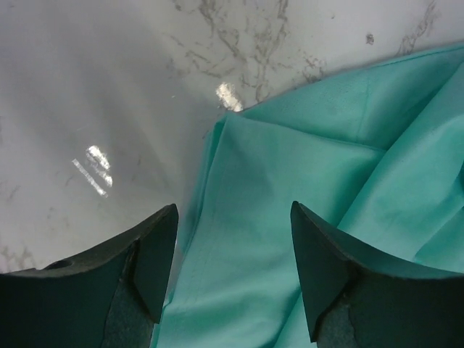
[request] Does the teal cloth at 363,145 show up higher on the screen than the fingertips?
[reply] Yes
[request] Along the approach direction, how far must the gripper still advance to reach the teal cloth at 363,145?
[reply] 0.041 m
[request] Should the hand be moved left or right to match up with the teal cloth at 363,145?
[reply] Right
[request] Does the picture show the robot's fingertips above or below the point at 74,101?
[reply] Below
